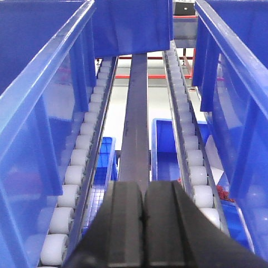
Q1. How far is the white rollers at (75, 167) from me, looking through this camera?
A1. I'd say 39.4 cm.

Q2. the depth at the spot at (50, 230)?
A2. The camera is 31.6 cm from the spot at (50, 230).

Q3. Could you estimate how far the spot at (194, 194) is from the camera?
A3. The spot at (194, 194) sits about 35.7 cm away.

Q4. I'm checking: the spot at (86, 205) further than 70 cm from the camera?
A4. nope

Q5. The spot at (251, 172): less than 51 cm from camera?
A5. yep

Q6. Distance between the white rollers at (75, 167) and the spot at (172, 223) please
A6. Just about 32.0 cm.

